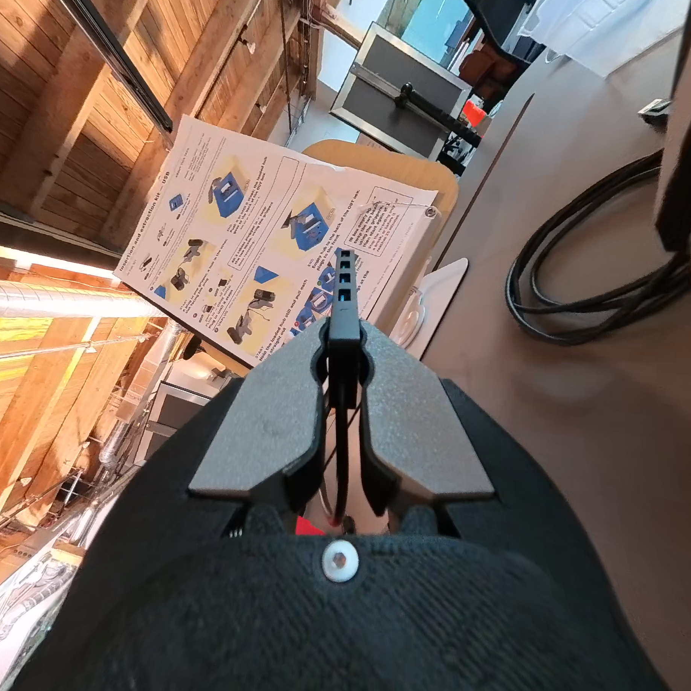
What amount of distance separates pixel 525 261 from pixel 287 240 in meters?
0.279

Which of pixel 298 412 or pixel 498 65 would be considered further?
pixel 498 65

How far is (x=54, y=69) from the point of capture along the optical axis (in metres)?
2.339

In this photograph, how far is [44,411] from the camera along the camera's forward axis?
364.7cm

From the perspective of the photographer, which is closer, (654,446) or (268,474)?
(268,474)

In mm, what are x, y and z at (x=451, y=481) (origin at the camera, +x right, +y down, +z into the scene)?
(23, 30, 66)

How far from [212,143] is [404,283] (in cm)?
38.6

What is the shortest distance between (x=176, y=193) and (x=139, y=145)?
13.862ft

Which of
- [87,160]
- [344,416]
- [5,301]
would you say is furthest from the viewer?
[87,160]

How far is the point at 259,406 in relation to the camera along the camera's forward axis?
0.084 meters

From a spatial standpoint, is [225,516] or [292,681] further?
[225,516]

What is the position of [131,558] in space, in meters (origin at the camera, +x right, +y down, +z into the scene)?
(-0.038, 0.038, 0.053)

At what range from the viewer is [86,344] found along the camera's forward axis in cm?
344.4

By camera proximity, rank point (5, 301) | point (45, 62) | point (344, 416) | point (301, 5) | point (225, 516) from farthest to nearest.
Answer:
point (301, 5)
point (45, 62)
point (5, 301)
point (344, 416)
point (225, 516)

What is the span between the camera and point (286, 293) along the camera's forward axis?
0.386 metres

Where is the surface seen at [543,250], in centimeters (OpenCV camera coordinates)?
(17.0, -8.1, 26.4)

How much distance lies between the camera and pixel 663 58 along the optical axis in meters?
0.257

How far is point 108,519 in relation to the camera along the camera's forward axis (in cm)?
5.8

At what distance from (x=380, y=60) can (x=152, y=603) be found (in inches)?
42.40

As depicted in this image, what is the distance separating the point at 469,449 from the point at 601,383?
14.5 centimetres

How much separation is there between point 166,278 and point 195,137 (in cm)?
22.9

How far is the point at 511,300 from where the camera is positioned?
0.246 m

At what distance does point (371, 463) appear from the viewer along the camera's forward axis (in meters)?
0.070
